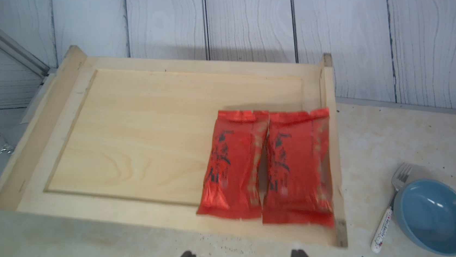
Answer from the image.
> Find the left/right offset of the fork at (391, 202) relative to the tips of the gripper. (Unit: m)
right: 0.288
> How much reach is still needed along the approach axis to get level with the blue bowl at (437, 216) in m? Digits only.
0.194
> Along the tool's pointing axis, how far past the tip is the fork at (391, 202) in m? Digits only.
0.220
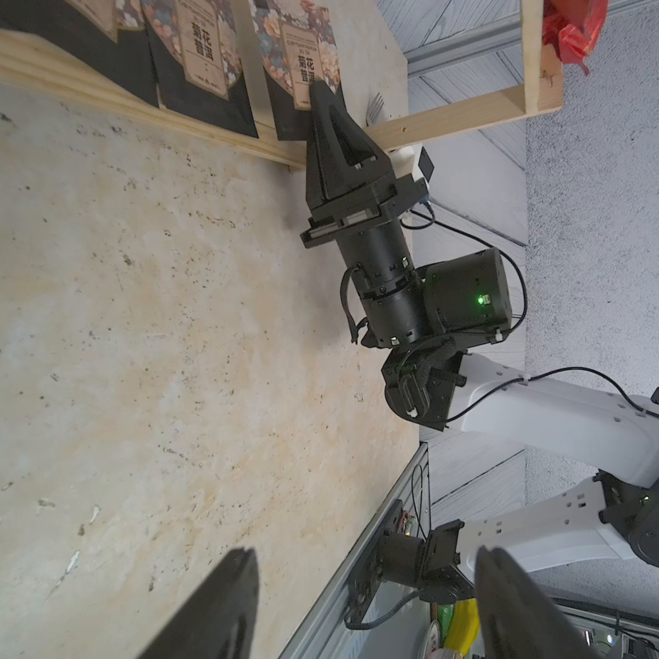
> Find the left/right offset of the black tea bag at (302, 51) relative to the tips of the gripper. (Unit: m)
left: 0.039
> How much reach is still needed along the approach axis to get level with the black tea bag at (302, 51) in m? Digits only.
0.264
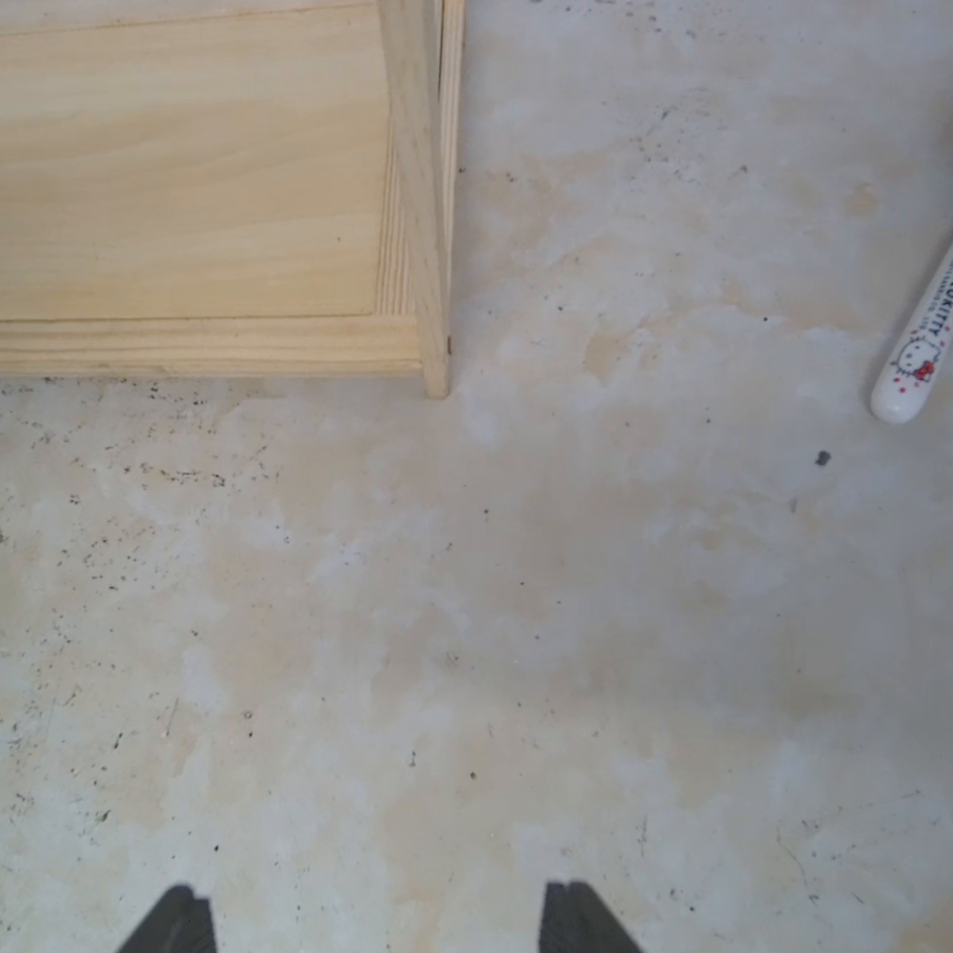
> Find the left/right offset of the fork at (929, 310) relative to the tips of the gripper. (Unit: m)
right: 0.188
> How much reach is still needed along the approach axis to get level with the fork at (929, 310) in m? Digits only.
0.175
